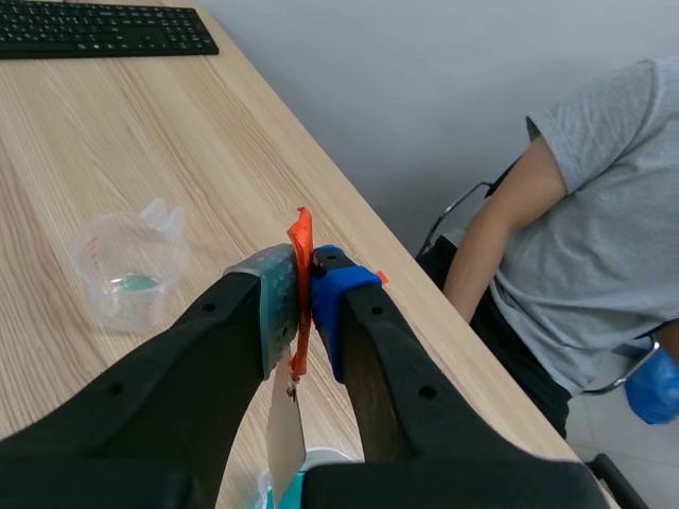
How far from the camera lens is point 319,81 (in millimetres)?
874

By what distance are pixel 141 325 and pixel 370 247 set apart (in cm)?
30.5

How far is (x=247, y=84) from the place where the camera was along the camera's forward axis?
0.696m

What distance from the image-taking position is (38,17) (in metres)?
0.586

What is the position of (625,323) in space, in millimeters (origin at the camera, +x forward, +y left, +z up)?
(750, -511, -131)

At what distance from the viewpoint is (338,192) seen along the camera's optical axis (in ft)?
2.046

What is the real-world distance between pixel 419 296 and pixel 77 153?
46.8 cm

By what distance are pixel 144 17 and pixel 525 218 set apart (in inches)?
28.53

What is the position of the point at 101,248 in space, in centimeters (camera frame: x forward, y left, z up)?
(39.1, 23.2, 0.3)

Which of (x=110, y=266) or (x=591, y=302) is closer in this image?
(x=110, y=266)

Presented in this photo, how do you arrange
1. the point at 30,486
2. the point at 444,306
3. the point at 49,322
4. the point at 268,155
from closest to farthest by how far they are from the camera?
1. the point at 30,486
2. the point at 49,322
3. the point at 444,306
4. the point at 268,155

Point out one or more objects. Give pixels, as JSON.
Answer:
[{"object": "orange tag", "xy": [301, 228]}]

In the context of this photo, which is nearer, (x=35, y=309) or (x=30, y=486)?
(x=30, y=486)

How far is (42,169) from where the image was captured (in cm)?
47.4

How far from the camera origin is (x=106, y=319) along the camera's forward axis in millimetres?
385

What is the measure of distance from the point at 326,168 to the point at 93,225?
354mm

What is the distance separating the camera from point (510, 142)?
94.3 centimetres

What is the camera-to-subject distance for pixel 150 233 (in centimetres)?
47.2
